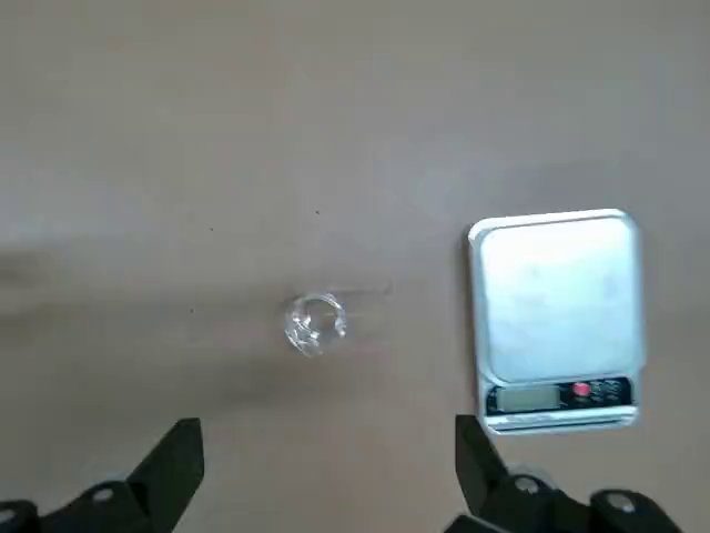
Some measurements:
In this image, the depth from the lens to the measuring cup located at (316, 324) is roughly 41 cm.
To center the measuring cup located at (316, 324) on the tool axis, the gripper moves 3 cm left and 3 cm down.
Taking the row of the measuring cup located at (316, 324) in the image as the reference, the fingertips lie below it.
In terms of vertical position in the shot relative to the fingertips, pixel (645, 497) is further down.
